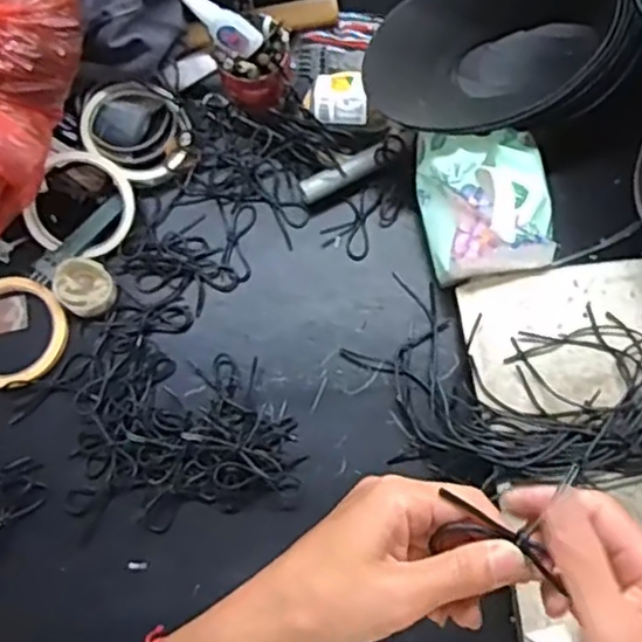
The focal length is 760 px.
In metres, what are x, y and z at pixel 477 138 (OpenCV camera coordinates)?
(0.131, -0.151, 0.616)

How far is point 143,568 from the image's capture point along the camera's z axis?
0.628 m

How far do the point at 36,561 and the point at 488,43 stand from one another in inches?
23.13

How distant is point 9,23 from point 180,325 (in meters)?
0.264

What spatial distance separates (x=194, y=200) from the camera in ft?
2.301

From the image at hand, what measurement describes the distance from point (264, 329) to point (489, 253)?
204 mm

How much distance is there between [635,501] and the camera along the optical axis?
1.931ft

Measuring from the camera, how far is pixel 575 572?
0.986 feet

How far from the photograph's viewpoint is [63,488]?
2.119 ft

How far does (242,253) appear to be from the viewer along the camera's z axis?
69.0cm

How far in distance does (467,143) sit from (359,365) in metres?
0.207

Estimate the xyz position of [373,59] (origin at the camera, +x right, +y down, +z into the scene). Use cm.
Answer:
(4.5, -21.2, 61.0)

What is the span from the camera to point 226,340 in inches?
26.33

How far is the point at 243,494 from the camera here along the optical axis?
2.090 ft

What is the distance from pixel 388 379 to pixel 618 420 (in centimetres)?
18.9

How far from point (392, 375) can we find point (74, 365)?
0.888ft

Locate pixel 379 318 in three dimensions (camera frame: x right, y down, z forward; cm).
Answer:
(5.4, -0.3, 66.6)

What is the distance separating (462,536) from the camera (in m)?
0.333
